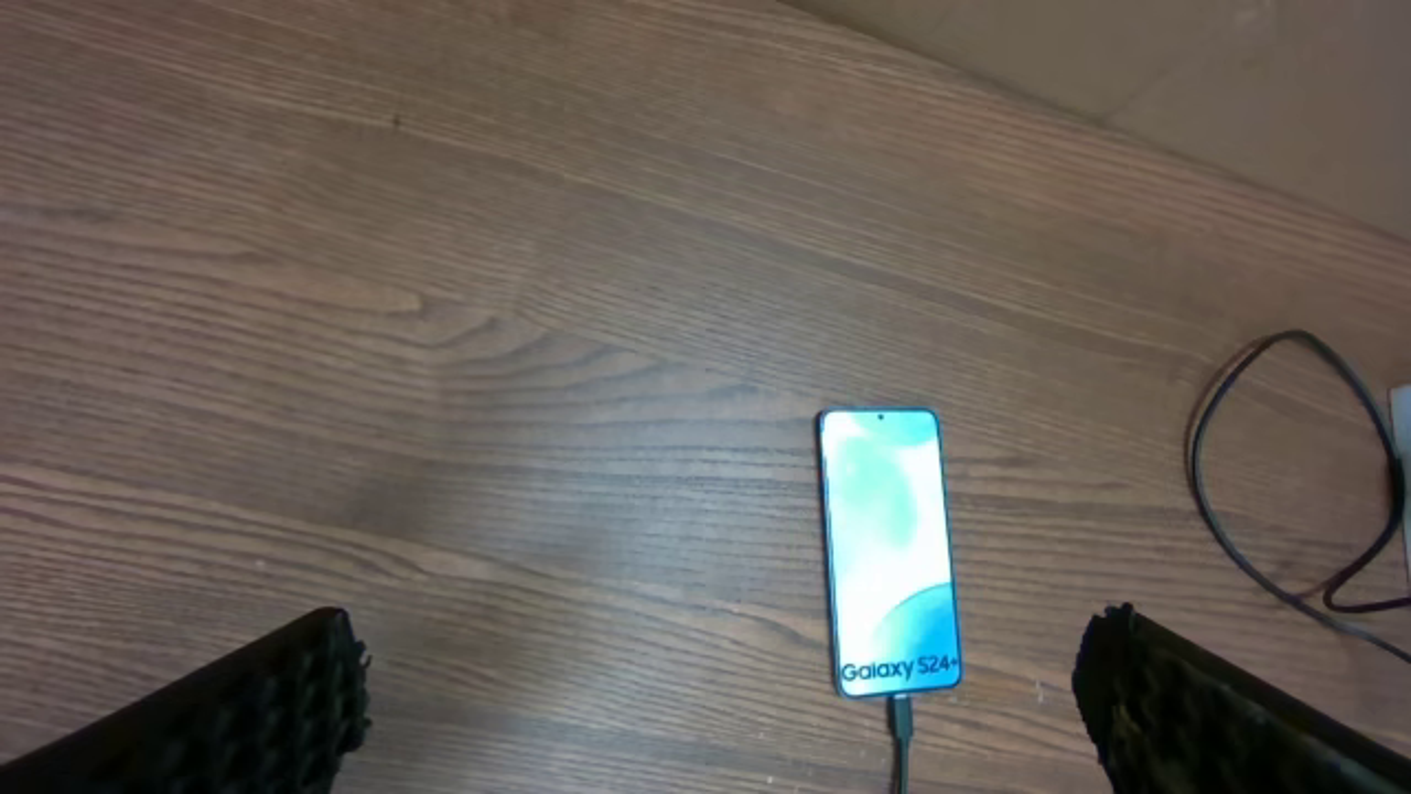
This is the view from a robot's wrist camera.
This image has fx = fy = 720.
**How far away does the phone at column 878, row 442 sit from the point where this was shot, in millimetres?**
Roughly 413 millimetres.

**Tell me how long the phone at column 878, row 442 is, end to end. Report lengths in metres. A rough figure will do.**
0.16 metres end to end.

